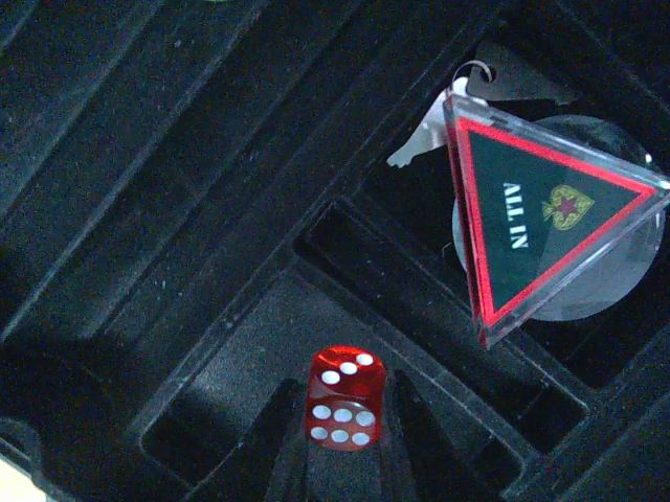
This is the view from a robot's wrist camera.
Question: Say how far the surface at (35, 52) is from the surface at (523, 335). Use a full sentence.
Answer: Going straight from the surface at (35, 52) to the surface at (523, 335) covers 16.6 cm.

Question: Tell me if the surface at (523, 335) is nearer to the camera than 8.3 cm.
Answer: No

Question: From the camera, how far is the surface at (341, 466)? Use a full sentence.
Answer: The distance between the camera and the surface at (341, 466) comes out to 13.7 cm.

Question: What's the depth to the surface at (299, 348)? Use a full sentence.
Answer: The depth of the surface at (299, 348) is 13.1 cm.

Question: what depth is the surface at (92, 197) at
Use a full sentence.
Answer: From the lens, the surface at (92, 197) is about 12.2 cm away.

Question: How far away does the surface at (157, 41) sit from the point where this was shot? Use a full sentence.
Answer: The surface at (157, 41) has a depth from the camera of 11.7 cm.

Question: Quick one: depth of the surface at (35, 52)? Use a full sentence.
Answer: The photo places the surface at (35, 52) at a depth of 11.6 cm.

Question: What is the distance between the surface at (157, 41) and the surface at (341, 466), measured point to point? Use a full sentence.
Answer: The surface at (157, 41) and the surface at (341, 466) sit about 14.5 cm from each other.

